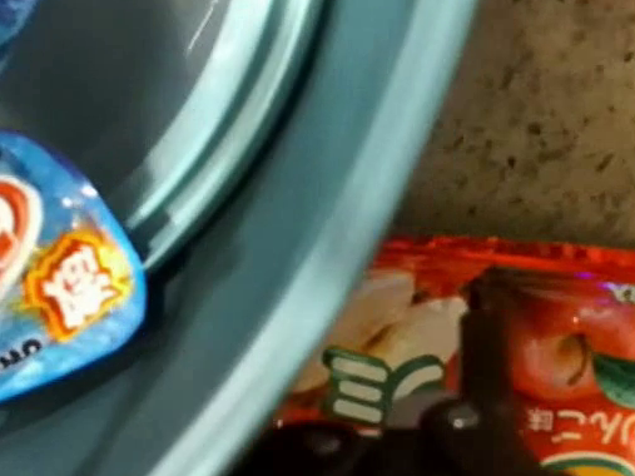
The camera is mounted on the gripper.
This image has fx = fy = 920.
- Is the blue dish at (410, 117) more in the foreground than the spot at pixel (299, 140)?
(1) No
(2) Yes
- 2
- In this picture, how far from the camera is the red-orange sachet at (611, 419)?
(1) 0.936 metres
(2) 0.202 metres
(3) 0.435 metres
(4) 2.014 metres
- 2
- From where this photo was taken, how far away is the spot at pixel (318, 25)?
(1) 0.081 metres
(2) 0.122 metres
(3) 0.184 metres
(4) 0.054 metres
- 3
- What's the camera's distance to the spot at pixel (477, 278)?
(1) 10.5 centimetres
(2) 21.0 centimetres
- 2
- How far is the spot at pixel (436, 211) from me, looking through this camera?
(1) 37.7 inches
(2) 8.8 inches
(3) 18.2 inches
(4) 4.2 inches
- 2
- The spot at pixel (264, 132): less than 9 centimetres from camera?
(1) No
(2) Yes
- 1
